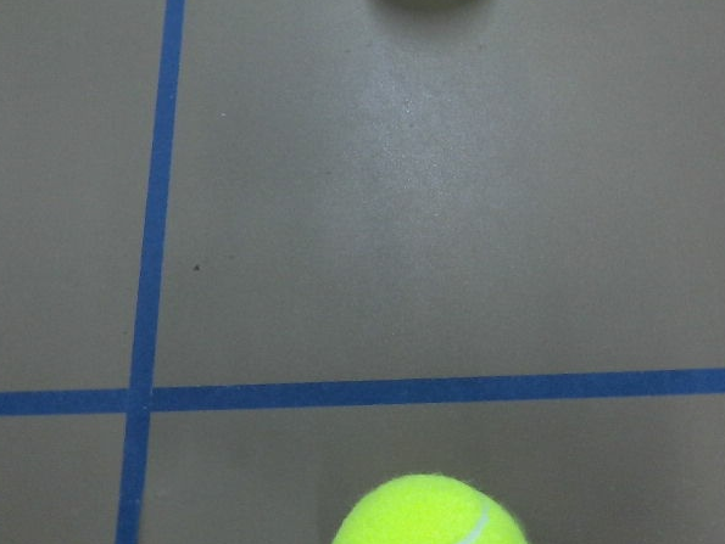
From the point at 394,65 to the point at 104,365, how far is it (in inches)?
7.70

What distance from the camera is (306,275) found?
9.84 inches

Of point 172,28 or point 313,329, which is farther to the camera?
point 172,28

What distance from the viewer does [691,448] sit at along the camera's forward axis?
0.737 feet

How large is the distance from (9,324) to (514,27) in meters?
0.278

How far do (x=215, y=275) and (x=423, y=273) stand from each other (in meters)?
0.093

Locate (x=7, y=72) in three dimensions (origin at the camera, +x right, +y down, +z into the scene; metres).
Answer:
(-0.183, -0.103, 0.286)

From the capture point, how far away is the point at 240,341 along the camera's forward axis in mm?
242

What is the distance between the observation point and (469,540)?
16.4 cm

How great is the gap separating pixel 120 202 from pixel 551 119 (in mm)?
207

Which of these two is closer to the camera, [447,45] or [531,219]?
[531,219]

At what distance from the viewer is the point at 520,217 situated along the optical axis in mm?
254

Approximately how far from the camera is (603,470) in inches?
8.80

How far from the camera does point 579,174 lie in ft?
0.852

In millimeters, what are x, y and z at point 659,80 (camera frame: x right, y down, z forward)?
(143, -92, 272)

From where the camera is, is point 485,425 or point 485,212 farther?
point 485,212

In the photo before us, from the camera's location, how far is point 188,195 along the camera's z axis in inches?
10.35

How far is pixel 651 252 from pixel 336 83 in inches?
6.51

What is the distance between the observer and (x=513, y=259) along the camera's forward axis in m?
0.249

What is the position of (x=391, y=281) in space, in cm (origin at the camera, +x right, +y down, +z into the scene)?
(1.3, 0.4, 24.8)

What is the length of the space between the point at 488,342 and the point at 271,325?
3.67 inches
